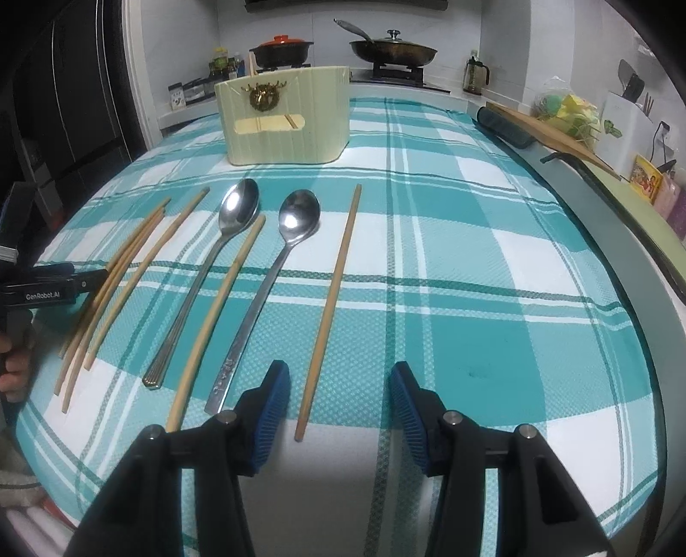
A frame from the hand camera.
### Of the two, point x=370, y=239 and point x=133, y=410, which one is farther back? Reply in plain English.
Farther: point x=370, y=239

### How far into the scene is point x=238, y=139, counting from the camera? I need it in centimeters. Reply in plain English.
Its depth is about 27.9 cm.

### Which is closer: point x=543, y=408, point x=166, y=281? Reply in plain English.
point x=543, y=408

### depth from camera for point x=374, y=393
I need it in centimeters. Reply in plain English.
Somewhere near 12.4 cm.

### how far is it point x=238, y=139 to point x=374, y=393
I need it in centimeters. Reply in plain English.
Straight line: 33.0 cm.

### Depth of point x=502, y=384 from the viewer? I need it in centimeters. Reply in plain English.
About 12.0 cm from the camera.

